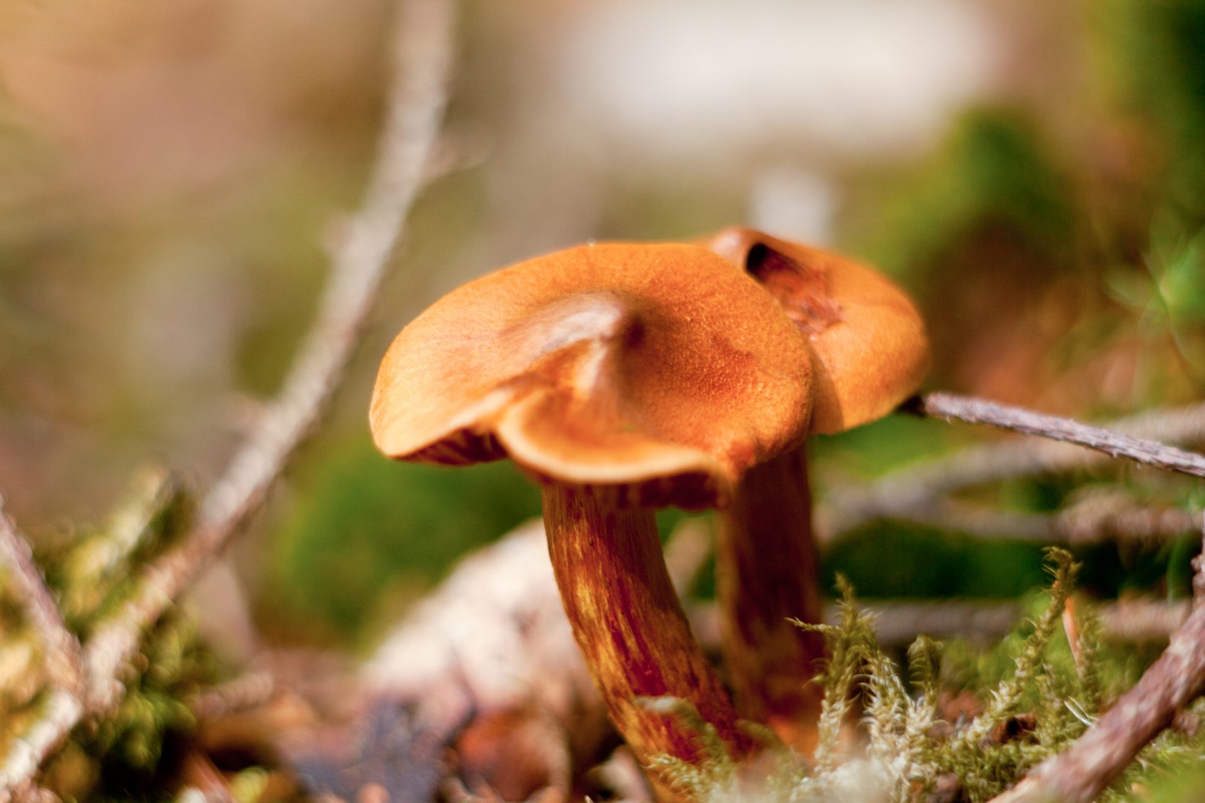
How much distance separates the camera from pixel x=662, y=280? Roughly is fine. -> 110 mm
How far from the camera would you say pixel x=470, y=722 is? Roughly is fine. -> 137 mm
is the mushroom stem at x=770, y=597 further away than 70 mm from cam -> Yes
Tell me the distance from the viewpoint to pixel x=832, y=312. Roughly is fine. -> 120 mm
